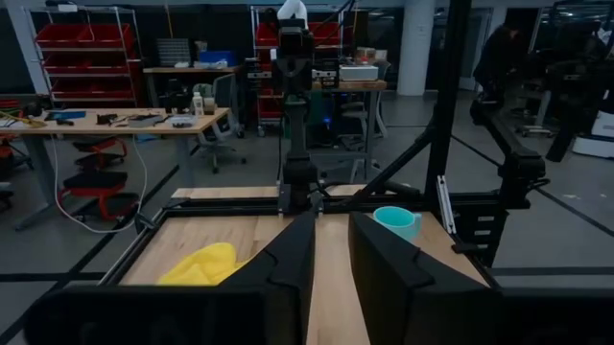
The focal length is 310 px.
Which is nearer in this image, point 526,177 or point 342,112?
point 526,177

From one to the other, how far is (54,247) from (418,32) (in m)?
5.315

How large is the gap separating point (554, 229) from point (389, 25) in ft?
12.830

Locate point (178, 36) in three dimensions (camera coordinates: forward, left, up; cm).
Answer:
(422.7, 178.7, 190.8)

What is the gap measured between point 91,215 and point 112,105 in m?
2.060

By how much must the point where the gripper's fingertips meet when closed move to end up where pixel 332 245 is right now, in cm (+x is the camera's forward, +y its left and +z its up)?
(61.4, -4.4, -14.4)

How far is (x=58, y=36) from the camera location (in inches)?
147.68

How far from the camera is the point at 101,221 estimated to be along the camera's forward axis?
8.049ft

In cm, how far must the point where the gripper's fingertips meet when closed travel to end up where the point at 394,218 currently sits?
60.9

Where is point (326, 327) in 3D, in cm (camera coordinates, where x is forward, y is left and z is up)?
(51.4, -2.9, -25.2)

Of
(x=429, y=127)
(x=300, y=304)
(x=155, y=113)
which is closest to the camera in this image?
(x=300, y=304)

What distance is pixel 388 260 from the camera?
0.238 ft

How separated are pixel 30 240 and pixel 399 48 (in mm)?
5235

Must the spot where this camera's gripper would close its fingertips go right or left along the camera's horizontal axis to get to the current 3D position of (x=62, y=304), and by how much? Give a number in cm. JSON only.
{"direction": "left", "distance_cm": 3.8}

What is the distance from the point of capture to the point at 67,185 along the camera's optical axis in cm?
239.4

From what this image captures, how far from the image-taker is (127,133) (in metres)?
1.985

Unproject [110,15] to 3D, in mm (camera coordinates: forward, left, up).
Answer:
(3890, 2514, 2030)

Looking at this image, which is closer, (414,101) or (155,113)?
(155,113)

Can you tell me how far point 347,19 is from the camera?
175.91 inches

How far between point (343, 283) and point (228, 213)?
39.4 cm

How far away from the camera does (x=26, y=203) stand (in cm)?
271.4

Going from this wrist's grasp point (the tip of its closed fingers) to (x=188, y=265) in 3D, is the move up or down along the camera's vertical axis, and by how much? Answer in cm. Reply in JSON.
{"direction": "down", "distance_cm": 15.9}

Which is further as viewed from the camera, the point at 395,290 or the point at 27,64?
the point at 27,64

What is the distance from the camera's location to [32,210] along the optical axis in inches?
102.73

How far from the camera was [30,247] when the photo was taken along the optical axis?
2.145 meters

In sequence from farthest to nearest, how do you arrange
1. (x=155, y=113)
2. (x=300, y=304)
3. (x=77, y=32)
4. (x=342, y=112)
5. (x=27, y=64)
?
1. (x=27, y=64)
2. (x=77, y=32)
3. (x=342, y=112)
4. (x=155, y=113)
5. (x=300, y=304)

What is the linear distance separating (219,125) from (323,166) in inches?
47.49
